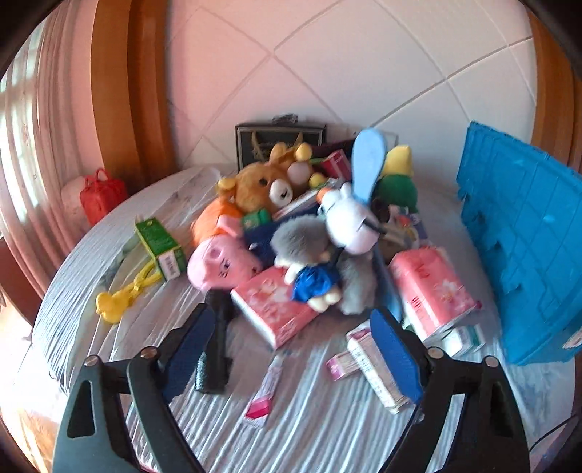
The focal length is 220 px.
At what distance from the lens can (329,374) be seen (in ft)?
0.79

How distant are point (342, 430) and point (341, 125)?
788mm

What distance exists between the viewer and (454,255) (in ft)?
1.37

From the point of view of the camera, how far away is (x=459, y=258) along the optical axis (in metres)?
0.41

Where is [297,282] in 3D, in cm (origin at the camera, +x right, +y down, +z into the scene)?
(1.0, 4.6, 28.1)

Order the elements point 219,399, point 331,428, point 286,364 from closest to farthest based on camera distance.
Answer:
point 331,428 → point 219,399 → point 286,364

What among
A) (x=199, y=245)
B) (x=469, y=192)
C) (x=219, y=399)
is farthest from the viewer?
(x=469, y=192)

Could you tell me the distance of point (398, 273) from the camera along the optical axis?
269mm

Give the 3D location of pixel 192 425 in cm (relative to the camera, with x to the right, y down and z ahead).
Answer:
(-11.3, 20.8, 18.0)

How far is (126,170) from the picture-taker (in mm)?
755

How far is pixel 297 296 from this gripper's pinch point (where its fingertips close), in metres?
0.14

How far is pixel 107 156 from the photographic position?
28.42 inches

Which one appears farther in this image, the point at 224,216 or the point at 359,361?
the point at 224,216

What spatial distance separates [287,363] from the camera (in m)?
0.25

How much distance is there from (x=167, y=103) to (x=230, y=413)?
3.372 feet

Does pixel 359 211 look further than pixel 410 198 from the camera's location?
No

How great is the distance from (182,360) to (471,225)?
0.66m

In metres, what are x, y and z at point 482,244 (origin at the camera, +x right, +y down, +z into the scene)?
(0.459, -0.005, 0.386)

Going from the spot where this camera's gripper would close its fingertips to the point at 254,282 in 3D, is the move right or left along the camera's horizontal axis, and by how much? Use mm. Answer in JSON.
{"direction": "left", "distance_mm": 47}

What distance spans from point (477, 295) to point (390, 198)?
301 mm

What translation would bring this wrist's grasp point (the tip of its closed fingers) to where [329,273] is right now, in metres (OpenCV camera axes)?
(0.047, -0.004, 0.125)

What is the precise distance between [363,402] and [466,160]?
0.63m

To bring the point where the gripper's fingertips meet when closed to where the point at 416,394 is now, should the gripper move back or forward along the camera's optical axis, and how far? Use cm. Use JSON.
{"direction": "back", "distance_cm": 7.6}

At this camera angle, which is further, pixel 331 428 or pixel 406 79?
pixel 406 79

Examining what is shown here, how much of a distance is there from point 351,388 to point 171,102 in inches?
41.92

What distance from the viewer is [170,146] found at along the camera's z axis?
0.77m

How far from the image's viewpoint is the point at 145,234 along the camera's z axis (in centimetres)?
35.7
